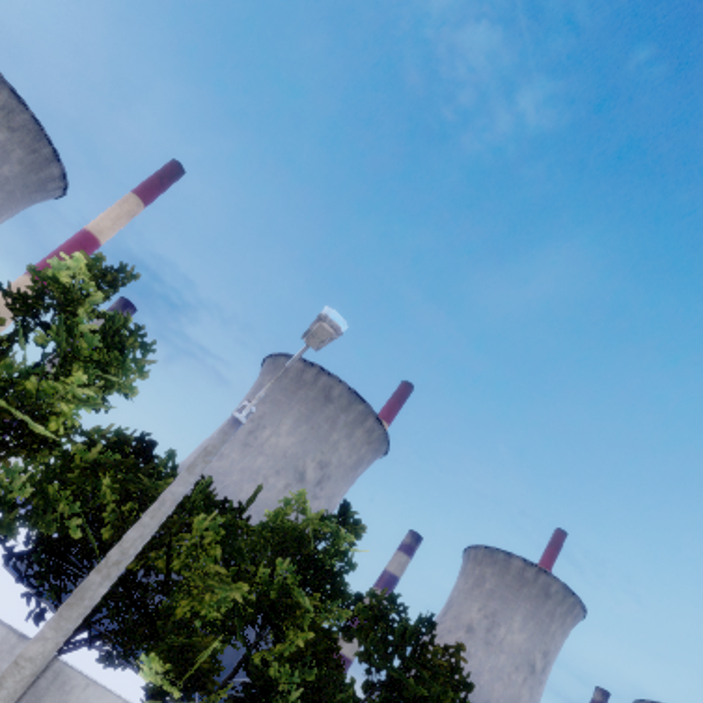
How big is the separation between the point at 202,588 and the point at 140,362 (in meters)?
6.39

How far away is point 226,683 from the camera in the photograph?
14729mm

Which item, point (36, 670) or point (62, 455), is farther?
point (62, 455)

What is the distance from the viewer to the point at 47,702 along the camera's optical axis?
9976 millimetres

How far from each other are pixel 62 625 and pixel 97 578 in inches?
31.2

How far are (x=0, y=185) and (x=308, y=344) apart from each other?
292 ft

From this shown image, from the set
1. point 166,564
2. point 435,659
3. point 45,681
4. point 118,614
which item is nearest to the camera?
point 45,681

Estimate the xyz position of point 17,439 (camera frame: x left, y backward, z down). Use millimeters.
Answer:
(7440, -14120, 2141)

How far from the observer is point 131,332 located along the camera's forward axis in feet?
55.0

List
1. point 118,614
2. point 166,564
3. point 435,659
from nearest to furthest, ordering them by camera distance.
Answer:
point 166,564 < point 118,614 < point 435,659

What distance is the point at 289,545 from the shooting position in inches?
665

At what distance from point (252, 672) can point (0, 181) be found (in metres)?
86.4

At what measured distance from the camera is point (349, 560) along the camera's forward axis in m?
16.0

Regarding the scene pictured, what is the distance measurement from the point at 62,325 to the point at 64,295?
207 cm

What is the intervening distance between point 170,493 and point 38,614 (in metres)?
7.32

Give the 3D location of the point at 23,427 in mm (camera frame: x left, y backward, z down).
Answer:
(8174, -15812, 2114)

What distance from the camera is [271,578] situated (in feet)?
50.0

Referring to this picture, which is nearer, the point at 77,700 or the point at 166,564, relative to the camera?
the point at 77,700

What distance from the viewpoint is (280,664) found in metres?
15.1

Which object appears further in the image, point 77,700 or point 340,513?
point 340,513

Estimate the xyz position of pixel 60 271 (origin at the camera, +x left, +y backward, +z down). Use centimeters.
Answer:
(716, -1618, -179)

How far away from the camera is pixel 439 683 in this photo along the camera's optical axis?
1704cm

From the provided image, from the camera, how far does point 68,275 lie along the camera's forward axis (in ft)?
53.1
